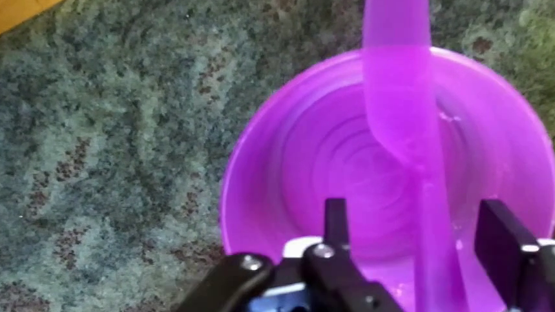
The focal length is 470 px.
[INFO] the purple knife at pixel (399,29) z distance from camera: 6 in.
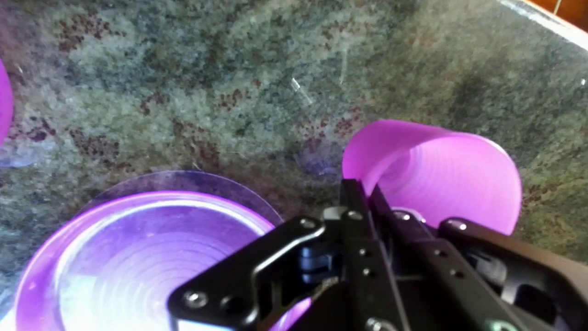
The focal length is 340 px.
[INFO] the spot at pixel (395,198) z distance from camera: 9 in.
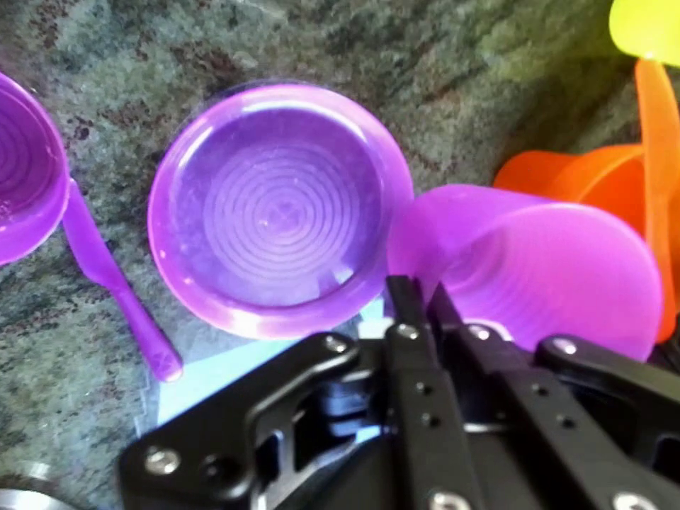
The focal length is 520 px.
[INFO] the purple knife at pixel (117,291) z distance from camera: 14 in.
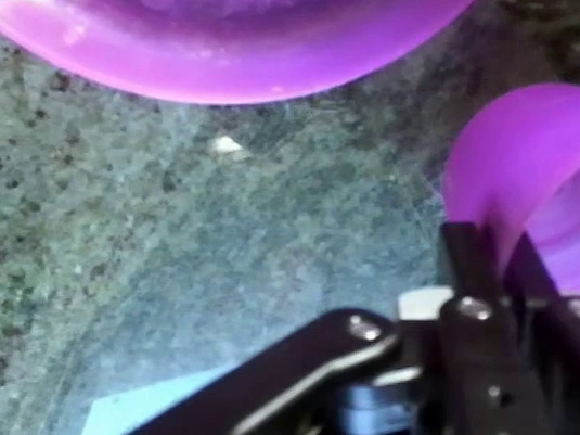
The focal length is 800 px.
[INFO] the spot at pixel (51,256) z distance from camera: 10 in.
